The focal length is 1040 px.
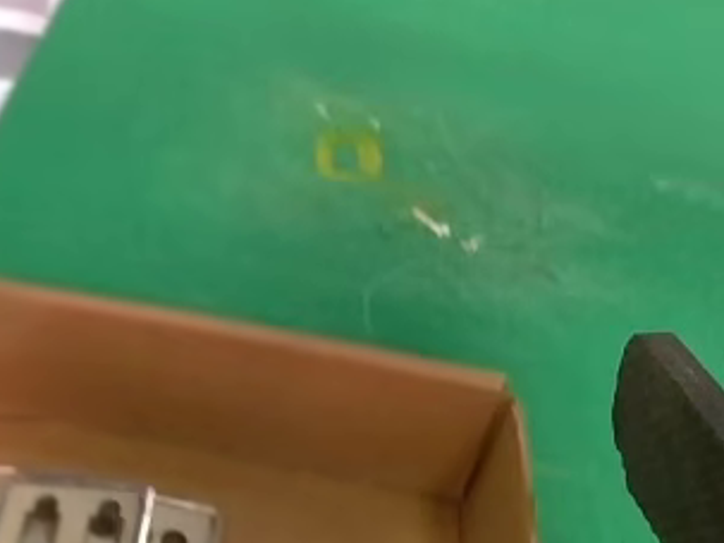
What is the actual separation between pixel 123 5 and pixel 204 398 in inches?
11.87

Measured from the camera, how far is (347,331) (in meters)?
0.405

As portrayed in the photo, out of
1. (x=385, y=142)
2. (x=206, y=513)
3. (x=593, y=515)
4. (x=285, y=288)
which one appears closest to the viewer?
(x=206, y=513)

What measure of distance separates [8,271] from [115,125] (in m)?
0.111

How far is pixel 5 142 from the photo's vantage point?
448 mm

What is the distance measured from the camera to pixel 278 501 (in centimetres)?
33.6

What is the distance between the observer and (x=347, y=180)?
18.83 inches

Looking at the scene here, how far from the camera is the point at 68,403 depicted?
0.333m

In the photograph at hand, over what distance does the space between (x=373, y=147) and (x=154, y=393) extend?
21.1 cm

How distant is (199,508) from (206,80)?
0.265 m

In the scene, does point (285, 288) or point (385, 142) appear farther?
point (385, 142)

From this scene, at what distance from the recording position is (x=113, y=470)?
1.089ft

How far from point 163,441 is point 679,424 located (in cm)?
22.8

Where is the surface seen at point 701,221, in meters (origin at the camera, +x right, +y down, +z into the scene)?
(0.155, -0.023, 0.514)

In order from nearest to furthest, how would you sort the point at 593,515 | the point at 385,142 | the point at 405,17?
the point at 593,515
the point at 385,142
the point at 405,17

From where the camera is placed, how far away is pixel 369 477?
34.9 centimetres

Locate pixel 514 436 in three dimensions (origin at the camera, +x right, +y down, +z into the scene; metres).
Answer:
(0.043, 0.049, 0.315)

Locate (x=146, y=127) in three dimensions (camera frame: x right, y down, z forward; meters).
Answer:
(-0.101, -0.066, 0.476)

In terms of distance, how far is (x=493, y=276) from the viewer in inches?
17.71

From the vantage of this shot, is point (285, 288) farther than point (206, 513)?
Yes

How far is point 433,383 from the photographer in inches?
12.74

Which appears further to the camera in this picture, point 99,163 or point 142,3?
point 142,3

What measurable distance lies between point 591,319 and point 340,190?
120 mm
